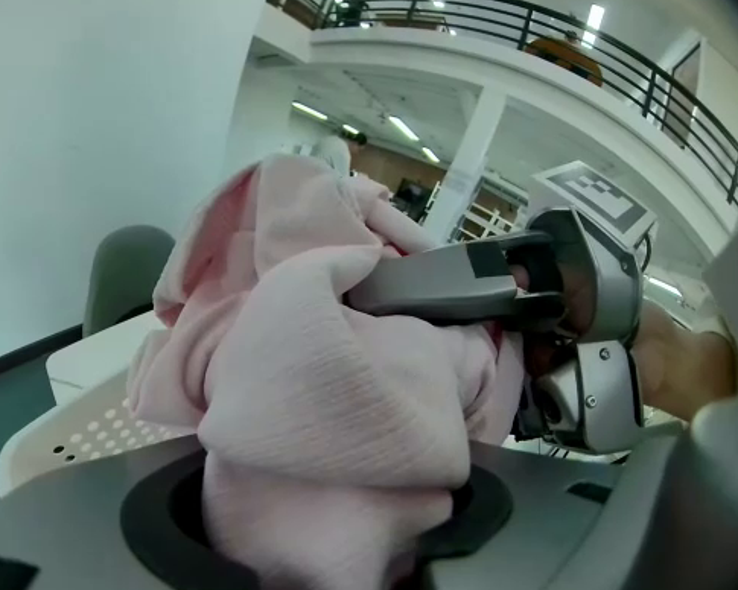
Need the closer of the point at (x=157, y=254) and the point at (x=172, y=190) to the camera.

point at (x=157, y=254)

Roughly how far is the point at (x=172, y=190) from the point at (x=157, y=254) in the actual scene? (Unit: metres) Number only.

0.665

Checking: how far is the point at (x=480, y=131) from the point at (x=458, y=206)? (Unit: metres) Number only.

0.783

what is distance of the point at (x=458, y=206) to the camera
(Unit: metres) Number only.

2.300

